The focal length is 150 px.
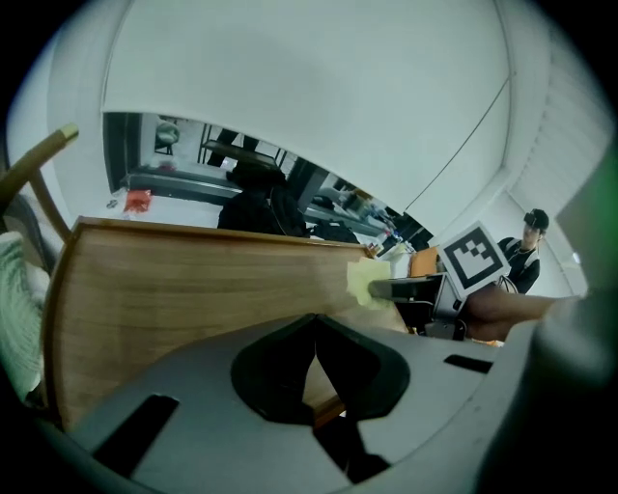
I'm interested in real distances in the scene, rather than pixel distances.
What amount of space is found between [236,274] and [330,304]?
16.8 cm

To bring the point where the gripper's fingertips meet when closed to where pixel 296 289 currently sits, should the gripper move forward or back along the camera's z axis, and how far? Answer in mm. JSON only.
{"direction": "forward", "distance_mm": 126}

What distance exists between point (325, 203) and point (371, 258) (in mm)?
833

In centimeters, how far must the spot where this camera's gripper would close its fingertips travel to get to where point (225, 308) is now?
13.2

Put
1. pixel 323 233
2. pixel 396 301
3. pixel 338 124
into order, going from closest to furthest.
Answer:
pixel 396 301
pixel 338 124
pixel 323 233

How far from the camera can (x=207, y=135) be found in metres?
0.864

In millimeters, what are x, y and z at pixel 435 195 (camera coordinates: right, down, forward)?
(1096, -442, 1023)

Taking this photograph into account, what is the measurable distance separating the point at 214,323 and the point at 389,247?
1.186 m

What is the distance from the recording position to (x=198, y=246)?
7.23 inches

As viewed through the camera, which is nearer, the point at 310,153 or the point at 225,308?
the point at 225,308

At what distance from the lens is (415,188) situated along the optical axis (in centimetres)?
86.7

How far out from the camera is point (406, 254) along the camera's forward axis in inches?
42.25

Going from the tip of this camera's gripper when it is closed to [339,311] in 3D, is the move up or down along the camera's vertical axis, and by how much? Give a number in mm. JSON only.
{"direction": "down", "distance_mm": 69}

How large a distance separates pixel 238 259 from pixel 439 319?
0.932 feet

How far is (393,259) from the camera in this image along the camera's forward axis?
108.7 centimetres

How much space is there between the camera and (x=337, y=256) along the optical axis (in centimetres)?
34.6

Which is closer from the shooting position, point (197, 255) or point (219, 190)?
point (197, 255)

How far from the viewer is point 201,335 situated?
0.128 metres

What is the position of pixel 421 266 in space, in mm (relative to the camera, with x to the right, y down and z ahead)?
(947, 187, 1081)

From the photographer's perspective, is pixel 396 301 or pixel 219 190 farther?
pixel 219 190

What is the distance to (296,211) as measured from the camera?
27.54 inches

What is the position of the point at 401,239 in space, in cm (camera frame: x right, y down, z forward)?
(81.1, -5.0, 120.4)

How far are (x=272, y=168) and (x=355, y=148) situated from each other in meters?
0.481

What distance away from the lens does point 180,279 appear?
14.7 centimetres

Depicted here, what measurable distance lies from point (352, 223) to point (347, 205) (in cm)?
33.3

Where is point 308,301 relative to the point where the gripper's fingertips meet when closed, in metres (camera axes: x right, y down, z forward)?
(-0.013, 0.041, 0.124)

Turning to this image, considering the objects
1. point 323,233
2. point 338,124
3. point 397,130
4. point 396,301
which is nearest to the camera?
point 396,301
